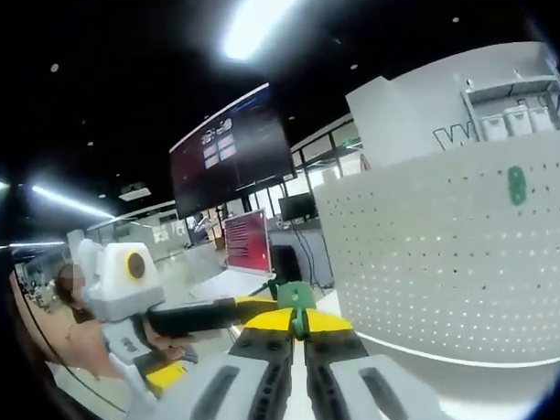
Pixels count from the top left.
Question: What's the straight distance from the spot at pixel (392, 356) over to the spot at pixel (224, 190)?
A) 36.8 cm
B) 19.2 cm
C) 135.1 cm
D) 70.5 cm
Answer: D

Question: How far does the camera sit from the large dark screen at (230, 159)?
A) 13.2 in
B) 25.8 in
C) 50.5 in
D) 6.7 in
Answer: B

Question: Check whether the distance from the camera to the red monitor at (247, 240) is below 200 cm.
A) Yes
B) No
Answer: A

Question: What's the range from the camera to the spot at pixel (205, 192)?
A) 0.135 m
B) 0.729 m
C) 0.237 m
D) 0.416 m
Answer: B

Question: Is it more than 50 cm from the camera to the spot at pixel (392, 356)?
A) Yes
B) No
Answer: B

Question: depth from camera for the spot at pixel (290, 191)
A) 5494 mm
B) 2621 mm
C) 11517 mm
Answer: A

